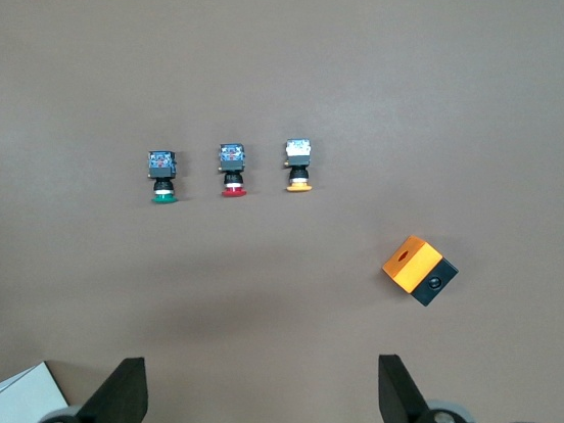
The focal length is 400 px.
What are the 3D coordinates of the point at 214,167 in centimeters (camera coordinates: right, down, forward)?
(-10.8, -7.0, 63.3)

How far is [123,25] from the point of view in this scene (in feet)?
2.020

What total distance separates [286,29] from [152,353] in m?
0.569

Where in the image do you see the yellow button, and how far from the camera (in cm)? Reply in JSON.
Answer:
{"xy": [297, 165], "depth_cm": 60.4}

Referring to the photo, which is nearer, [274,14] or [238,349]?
[274,14]

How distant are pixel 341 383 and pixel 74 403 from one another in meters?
0.463

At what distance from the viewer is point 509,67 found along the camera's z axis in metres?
0.602

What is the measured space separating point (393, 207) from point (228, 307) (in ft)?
1.032

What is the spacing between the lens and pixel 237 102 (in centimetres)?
62.2

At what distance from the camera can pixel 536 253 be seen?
627mm

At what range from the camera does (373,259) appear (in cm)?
63.7

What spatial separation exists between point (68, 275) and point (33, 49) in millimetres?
363

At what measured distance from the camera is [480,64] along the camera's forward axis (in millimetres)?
603

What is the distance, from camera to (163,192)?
24.11 inches

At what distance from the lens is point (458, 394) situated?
2.149 feet

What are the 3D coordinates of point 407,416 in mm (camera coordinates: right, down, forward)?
(36, 60, 112)
